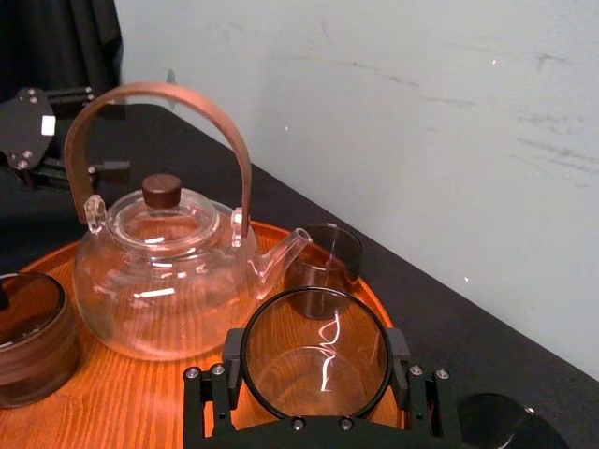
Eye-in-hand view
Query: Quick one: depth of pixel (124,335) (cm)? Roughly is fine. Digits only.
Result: 26
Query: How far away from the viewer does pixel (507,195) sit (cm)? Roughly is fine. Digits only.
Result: 32
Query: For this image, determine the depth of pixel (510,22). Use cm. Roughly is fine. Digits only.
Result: 28
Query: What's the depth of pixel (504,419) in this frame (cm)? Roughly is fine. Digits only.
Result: 22
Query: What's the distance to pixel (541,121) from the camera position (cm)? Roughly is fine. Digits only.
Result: 28
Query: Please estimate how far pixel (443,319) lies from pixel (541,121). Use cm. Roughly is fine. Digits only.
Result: 19
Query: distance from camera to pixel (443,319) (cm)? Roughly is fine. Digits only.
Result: 35
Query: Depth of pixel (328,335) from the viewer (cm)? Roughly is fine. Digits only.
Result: 20
